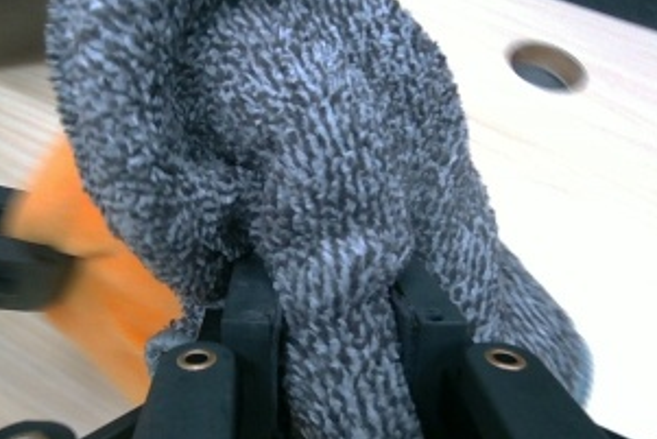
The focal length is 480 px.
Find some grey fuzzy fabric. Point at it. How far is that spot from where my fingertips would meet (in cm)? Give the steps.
Where the fingertips would meet: at (317, 289), depth ≈ 11.2 cm
Grey fuzzy fabric: at (260, 105), depth ≈ 7.7 cm
Forward = object depth − fingertip depth = 7.7 − 11.2 = -3.5 cm
Right of the fingertips ≈ -1.2 cm
Down from the fingertips ≈ -3.2 cm
Total distance = √(forward² + right² + down²) = √((-3.5)² + (-1.2)² + (-3.2)²) = 4.9 cm
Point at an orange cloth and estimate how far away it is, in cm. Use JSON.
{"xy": [116, 306], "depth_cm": 11.9}
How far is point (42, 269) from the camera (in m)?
0.114
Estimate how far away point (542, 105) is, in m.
0.284
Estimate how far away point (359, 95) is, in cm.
7.9
